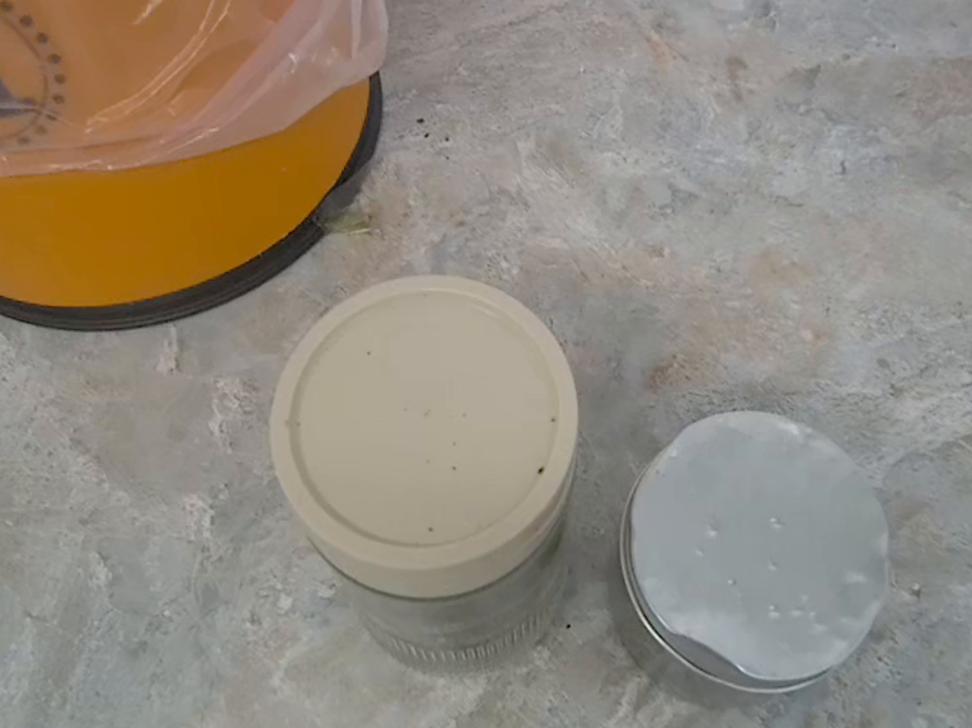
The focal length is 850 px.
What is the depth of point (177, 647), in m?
0.320
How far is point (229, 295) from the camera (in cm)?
38.6
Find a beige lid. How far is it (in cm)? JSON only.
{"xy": [430, 395], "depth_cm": 22.4}
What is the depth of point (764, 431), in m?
0.286
